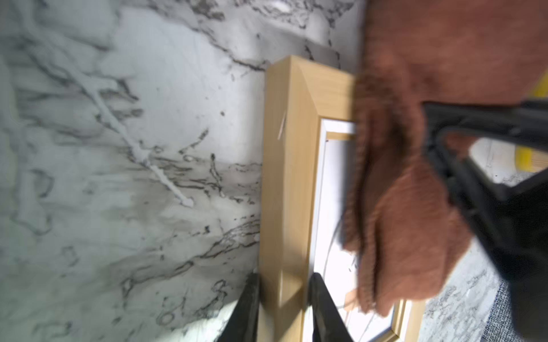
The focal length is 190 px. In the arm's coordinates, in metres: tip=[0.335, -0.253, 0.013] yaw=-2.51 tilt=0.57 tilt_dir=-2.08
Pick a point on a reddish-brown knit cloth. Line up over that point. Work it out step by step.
Reddish-brown knit cloth: at (451, 51)
Where the gripper would land: (273, 274)
Gap right in the image ≈ 0.068 m
Gap up in the image ≈ 0.099 m
Image right, in the arm's axes = (cos(yaw), sin(yaw)) = (cos(-2.51), sin(-2.51)) = (-0.807, -0.590)
Image up, in the arm's axes = (-sin(yaw), cos(yaw)) = (0.590, -0.807)
Move = gap right × image right + gap up × image up = 0.068 × (-0.807, -0.590) + 0.099 × (0.590, -0.807) = (0.004, -0.120) m
New position = tip + move = (0.335, -0.253) + (0.004, -0.120) = (0.339, -0.373) m
Length of the move = √(0.004² + (-0.120)²) = 0.120 m
Lined up to begin with (within 0.02 m)? 0.120 ≥ 0.02, so no
